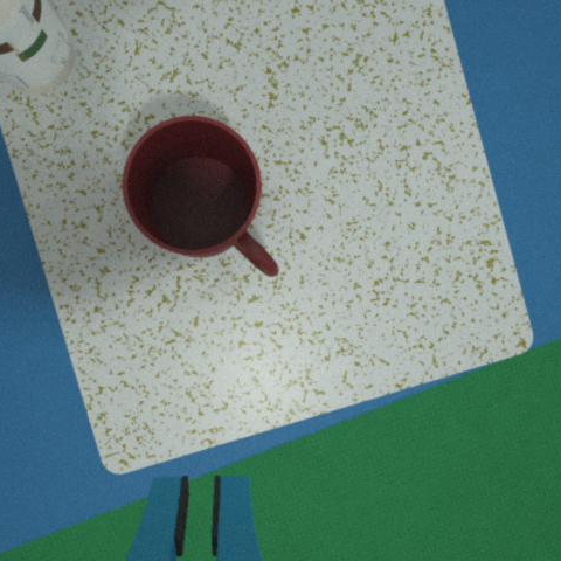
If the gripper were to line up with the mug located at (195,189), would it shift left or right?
left

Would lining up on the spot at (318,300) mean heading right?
yes

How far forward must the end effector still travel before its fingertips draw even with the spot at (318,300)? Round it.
29 centimeters

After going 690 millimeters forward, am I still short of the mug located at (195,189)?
no

